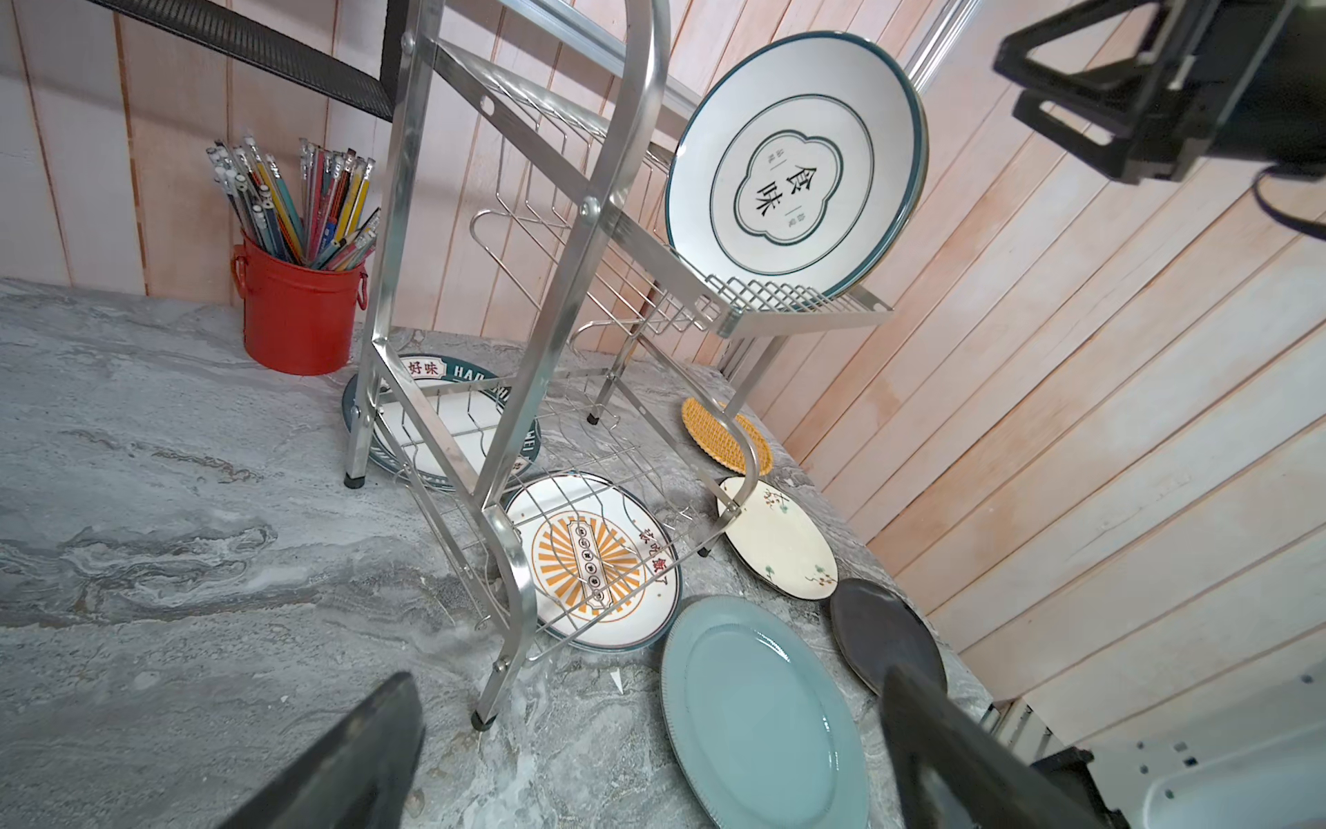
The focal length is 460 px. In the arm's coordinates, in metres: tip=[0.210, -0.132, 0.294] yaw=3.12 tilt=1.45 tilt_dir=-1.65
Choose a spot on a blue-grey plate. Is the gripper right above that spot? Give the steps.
Blue-grey plate: at (760, 717)
Going straight down, the gripper lands: below the image
Offset right in the image ≈ 0.258 m
Offset up in the image ≈ 0.170 m
Image right, in the arm's axes = (cos(yaw), sin(yaw)) = (cos(3.12), sin(3.12)) = (-1.000, 0.022)
Image up, in the arm's axes = (-sin(yaw), cos(yaw)) = (-0.022, -1.000)
Move = offset right * image right + offset up * image up = 0.258 * (-1.000, 0.022) + 0.170 * (-0.022, -1.000) = (-0.262, -0.164) m
Goal = tip + move = (0.210, -0.132) + (-0.262, -0.164) = (-0.052, -0.296) m
Length of the move = sqrt((-0.262)^2 + (-0.164)^2) = 0.309 m
Lined up (within 0.02 m)? 0.309 >= 0.02, so no
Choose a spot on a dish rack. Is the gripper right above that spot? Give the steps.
Dish rack: at (588, 208)
Going straight down, the gripper lands: below the image
Offset right in the image ≈ -0.044 m
Offset up in the image ≈ 0.160 m
Image right, in the arm's axes = (cos(yaw), sin(yaw)) = (cos(3.12), sin(3.12)) = (-1.000, 0.022)
Image up, in the arm's axes = (-sin(yaw), cos(yaw)) = (-0.022, -1.000)
Move = offset right * image right + offset up * image up = -0.044 * (-1.000, 0.022) + 0.160 * (-0.022, -1.000) = (0.040, -0.161) m
Goal = tip + move = (0.210, -0.132) + (0.040, -0.161) = (0.250, -0.293) m
Length of the move = sqrt(0.040^2 + (-0.161)^2) = 0.166 m
Lined up (within 0.02 m)? 0.166 >= 0.02, so no
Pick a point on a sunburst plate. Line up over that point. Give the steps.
Sunburst plate: at (588, 567)
Going straight down, the gripper lands: below the image
Offset right in the image ≈ 0.069 m
Offset up in the image ≈ 0.267 m
Image right, in the arm's axes = (cos(yaw), sin(yaw)) = (cos(3.12), sin(3.12)) = (-1.000, 0.022)
Image up, in the arm's axes = (-sin(yaw), cos(yaw)) = (-0.022, -1.000)
Move = offset right * image right + offset up * image up = 0.069 * (-1.000, 0.022) + 0.267 * (-0.022, -1.000) = (-0.075, -0.265) m
Goal = tip + move = (0.210, -0.132) + (-0.075, -0.265) = (0.135, -0.397) m
Length of the move = sqrt((-0.075)^2 + (-0.265)^2) = 0.275 m
Lined up before the move (within 0.02 m)? 0.275 >= 0.02, so no
